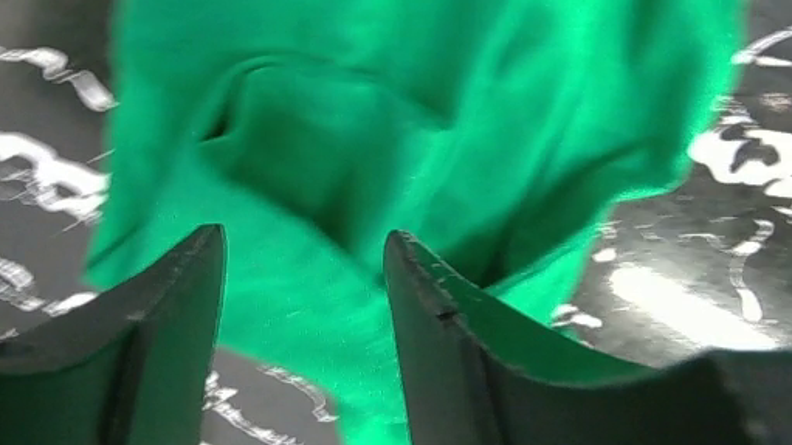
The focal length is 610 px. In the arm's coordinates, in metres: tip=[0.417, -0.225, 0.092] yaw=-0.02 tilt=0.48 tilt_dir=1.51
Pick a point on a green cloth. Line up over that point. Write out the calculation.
Green cloth: pixel (439, 14)
Spot straight below the gripper: (303, 173)
Error right in the picture ≈ 0.036 m
Error up in the picture ≈ 0.052 m
Picture right, in the arm's axes = (cos(yaw), sin(yaw)) = (cos(-0.02), sin(-0.02)) = (1.000, -0.020)
Picture up, in the arm's axes = (-sin(yaw), cos(yaw)) = (0.020, 1.000)
Move = error right × picture right + error up × picture up = 0.036 × (1.000, -0.020) + 0.052 × (0.020, 1.000) = (0.037, 0.051) m
Target = tip + move = (0.417, -0.225) + (0.037, 0.051) = (0.454, -0.174) m
Length of the move = √(0.037² + 0.051²) = 0.063 m
Lined up to begin with (within 0.02 m)? 0.063 ≥ 0.02, so no
